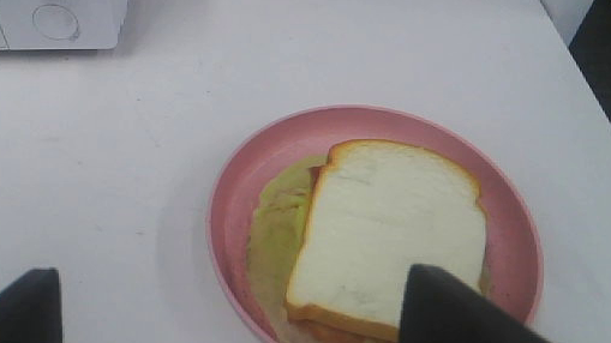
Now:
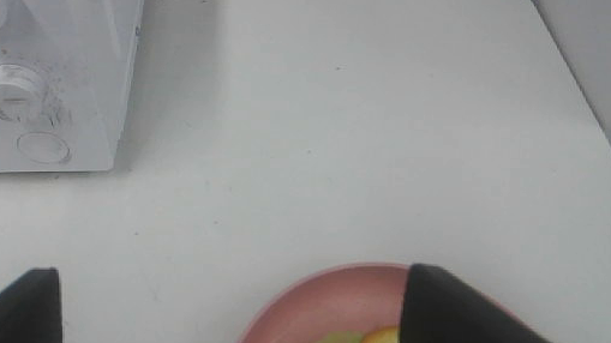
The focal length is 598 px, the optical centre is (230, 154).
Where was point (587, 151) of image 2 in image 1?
[537, 34]
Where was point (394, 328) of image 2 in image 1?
[360, 140]
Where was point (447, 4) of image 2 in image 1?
out of view
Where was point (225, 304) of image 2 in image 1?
[216, 148]
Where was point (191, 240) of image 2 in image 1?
[186, 103]
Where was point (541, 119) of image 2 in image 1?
[498, 11]
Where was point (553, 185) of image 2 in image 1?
[506, 59]
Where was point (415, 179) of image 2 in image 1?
[385, 56]
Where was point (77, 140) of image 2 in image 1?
[85, 14]
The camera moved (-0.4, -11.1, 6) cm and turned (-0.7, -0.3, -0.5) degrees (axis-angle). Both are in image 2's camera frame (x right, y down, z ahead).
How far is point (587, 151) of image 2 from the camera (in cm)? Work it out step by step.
Same point in image 1: (537, 34)
Lens distortion: small
Without the rotation = (537, 34) rotated by (0.7, 0.3, 0.5) degrees = (543, 29)
Parallax in y = 29 − 151 = -122 px
Pixels from centre = 29 − 154 = -125 px
Depth = (focal length × move down − pixels from centre × move ahead) / parallax = (598 × (-11.1) − (-125) × 6) / (-122) = (-6637.8 − (-750)) / (-122) = -5887.8 / (-122) = 48.3 cm
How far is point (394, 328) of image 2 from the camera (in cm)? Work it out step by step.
Same point in image 1: (360, 140)
Lens distortion: small
Without the rotation = (360, 140) rotated by (0.7, 0.3, 0.5) degrees = (363, 134)
Parallax in y = 134 − 328 = -194 px
Pixels from centre = 134 − 154 = -20 px
Depth = (focal length × move down − pixels from centre × move ahead) / parallax = (598 × (-11.1) − (-20) × 6) / (-194) = (-6637.8 − (-120)) / (-194) = -6517.8 / (-194) = 33.6 cm
